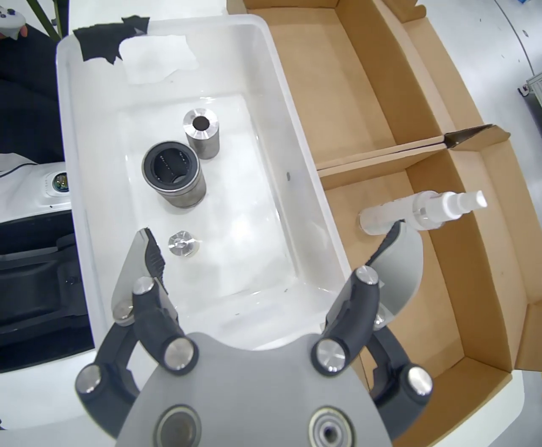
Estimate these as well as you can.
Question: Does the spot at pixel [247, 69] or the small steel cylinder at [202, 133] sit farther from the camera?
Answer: The spot at pixel [247, 69].

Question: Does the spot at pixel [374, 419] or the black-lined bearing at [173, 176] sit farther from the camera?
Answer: The black-lined bearing at [173, 176].

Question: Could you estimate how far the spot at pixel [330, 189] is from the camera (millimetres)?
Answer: 285 millimetres.

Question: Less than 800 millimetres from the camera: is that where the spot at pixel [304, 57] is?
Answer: Yes.

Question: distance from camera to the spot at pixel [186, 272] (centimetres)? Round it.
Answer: 24 centimetres.

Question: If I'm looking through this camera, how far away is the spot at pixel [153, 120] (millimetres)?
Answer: 258 millimetres.

